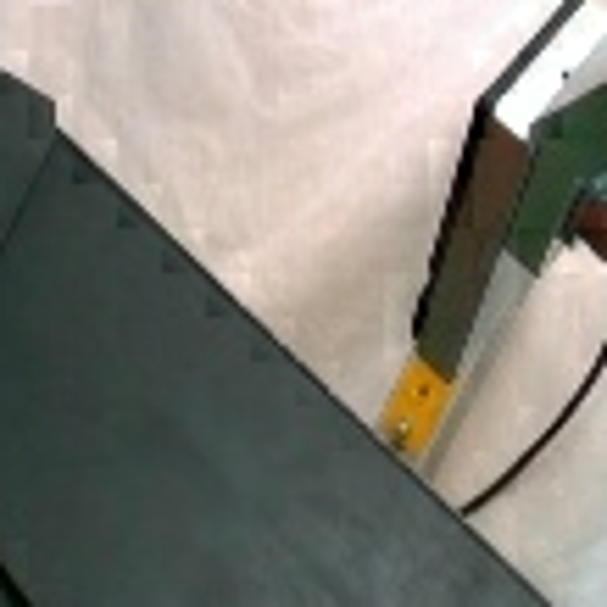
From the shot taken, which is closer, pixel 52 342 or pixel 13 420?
pixel 13 420

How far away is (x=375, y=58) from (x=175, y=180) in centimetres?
18.0

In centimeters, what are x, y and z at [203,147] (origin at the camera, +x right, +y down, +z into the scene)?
(-8.5, -9.8, 72.7)

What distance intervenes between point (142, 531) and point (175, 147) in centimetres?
32.3

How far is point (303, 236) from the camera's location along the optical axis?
2.239 ft

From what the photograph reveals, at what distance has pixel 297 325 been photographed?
66.5 centimetres

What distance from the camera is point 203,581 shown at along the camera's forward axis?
1.538ft

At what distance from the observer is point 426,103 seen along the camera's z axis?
26.55 inches

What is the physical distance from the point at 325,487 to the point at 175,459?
0.288 ft

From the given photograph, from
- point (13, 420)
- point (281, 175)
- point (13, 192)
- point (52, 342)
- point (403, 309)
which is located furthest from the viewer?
point (281, 175)

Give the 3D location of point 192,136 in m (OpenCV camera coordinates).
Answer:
(-0.095, -0.106, 0.732)

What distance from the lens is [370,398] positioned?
25.07 inches

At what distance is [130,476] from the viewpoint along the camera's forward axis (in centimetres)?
49.8

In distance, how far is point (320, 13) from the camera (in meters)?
0.723

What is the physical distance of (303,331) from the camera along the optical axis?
26.11 inches

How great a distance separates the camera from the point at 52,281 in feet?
1.871

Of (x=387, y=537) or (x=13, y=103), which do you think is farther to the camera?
(x=13, y=103)

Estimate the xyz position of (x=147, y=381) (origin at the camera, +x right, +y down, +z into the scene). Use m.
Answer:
(-0.097, 0.036, 0.534)

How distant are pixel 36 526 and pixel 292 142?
1.081ft

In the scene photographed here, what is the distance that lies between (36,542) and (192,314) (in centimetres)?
15.4

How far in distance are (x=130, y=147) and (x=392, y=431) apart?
1.029 feet

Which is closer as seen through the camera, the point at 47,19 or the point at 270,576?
the point at 270,576

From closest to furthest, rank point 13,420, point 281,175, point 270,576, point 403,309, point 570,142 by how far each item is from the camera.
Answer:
point 570,142, point 270,576, point 13,420, point 403,309, point 281,175
